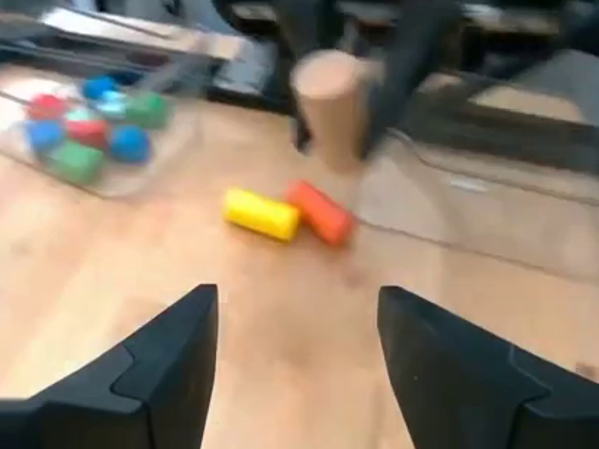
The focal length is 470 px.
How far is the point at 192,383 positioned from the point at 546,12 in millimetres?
229

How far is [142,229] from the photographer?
1.293ft

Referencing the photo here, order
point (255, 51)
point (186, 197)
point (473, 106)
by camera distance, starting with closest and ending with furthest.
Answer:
point (186, 197) < point (473, 106) < point (255, 51)

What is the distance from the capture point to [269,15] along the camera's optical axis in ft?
0.863

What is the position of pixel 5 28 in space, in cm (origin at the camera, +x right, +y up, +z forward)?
(-36.8, 24.6, 55.3)

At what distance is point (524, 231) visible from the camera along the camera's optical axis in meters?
0.456

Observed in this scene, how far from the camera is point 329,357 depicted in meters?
0.333

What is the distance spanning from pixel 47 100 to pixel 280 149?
0.250 meters

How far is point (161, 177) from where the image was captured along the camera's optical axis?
1.461ft

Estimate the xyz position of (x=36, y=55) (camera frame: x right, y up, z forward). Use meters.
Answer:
(-0.325, 0.210, 0.553)

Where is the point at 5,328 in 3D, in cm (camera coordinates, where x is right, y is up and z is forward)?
(-20.8, -7.3, 31.0)

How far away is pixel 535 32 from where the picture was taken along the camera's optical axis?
234 millimetres

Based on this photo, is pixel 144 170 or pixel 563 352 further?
pixel 144 170

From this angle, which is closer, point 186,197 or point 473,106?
point 186,197

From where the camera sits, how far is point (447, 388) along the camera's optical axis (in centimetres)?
7.8

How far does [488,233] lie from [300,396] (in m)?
0.242

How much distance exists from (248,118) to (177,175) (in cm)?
12.8

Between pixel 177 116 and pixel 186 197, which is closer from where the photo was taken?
pixel 186 197

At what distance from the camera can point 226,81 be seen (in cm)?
54.2

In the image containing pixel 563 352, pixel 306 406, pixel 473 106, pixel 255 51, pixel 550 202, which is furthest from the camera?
pixel 255 51

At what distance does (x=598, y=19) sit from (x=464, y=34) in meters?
0.303

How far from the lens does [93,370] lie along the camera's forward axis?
65 mm

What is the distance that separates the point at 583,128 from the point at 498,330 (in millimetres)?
302
